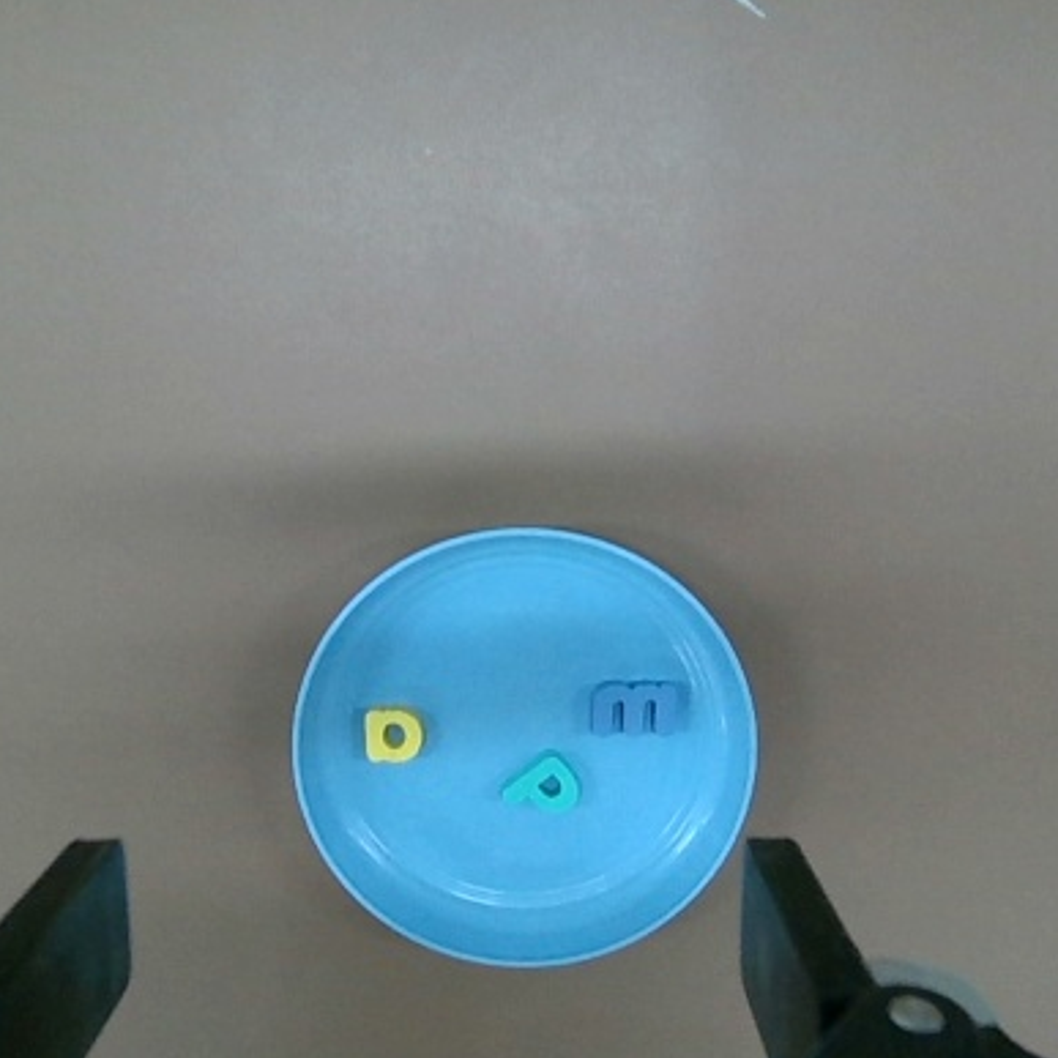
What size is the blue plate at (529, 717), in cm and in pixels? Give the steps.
True span ≈ 19.7 cm
Opposite edges: (293, 746), (755, 746)
Span in the image = 755 - 293 = 462 px
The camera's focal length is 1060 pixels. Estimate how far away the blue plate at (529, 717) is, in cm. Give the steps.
Depth = focal length · true span / span in the image = 1060 · 19.7 / 462 = 45.2 cm
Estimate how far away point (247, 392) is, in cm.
45.2
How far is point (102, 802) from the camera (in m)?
0.48
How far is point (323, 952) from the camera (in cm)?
48.7
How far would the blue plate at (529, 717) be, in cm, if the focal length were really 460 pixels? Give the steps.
Depth = focal length · true span / span in the image = 460 · 19.7 / 462 = 19.6 cm
